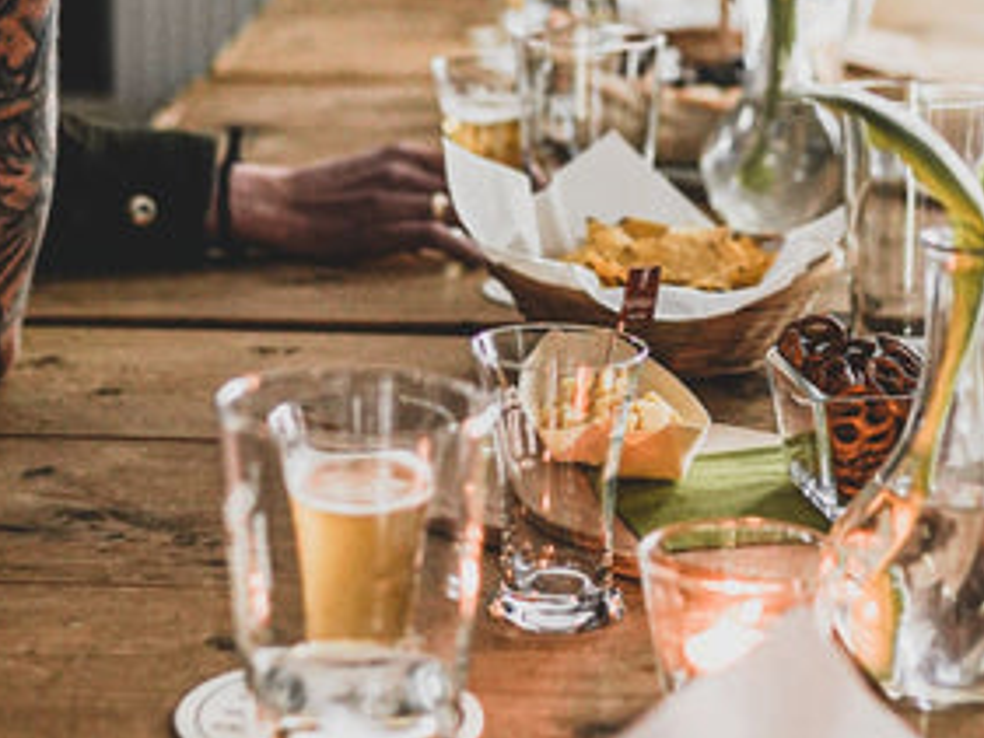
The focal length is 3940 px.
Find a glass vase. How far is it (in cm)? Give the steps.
Position in the image: (954, 515)
Endpoints: (940, 704), (971, 250)
Span in pixels = sqrt((971 - 940)^2 + (704 - 250)^2) = 455 px
Real span: about 16.5 cm
Depth = focal length * real span / span in pixels = 3940 * 16.5 / 455 = 142.9 cm
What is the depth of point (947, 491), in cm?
143.1
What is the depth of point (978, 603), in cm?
142.6
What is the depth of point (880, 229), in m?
1.830
